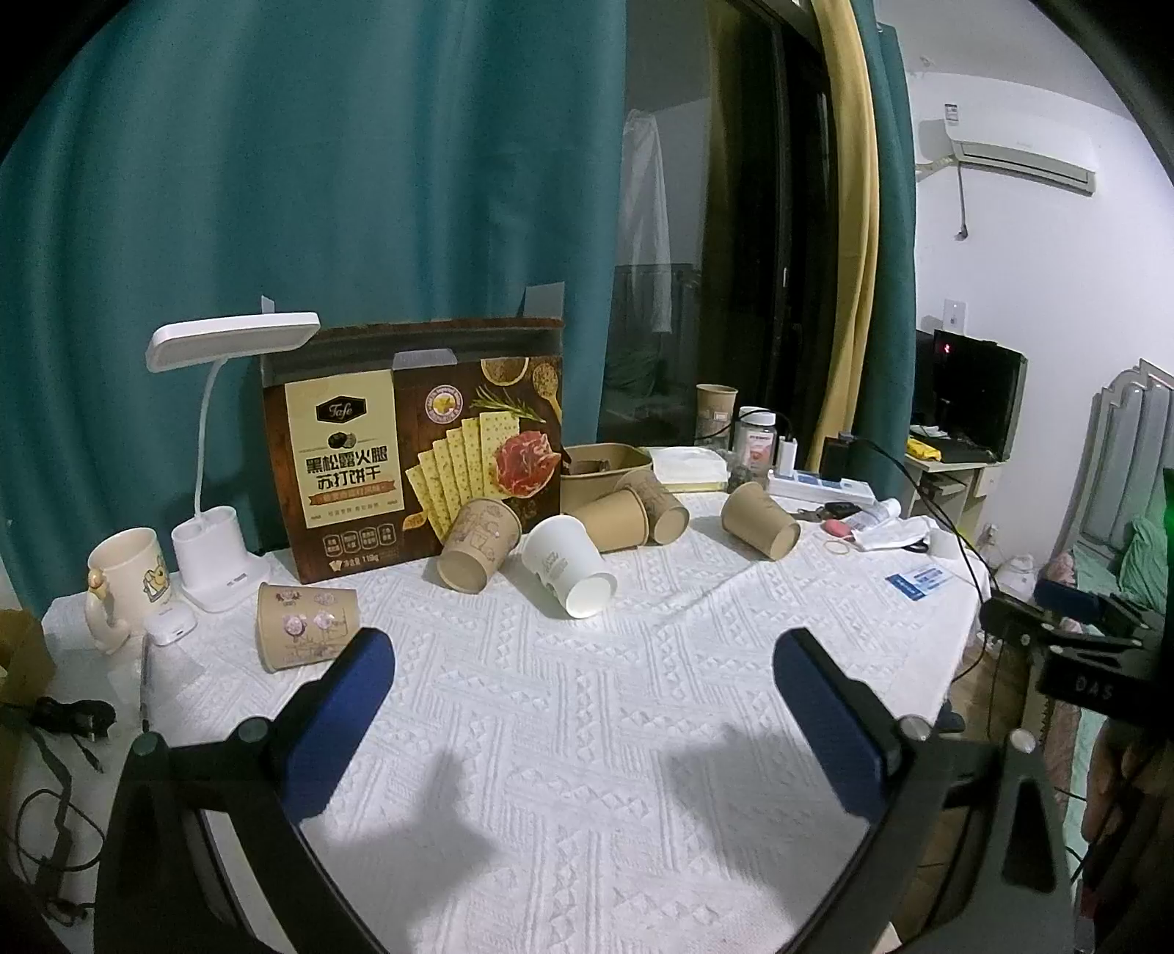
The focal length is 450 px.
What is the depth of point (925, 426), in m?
1.376
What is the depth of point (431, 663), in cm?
34.0
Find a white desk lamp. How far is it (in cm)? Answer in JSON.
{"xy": [218, 571], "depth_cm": 36.9}
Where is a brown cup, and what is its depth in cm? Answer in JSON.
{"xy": [483, 534], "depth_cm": 43.5}
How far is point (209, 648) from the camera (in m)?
0.297
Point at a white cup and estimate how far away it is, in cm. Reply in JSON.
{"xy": [560, 551], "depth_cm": 40.9}
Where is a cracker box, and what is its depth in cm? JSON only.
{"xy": [381, 448], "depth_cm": 42.1}
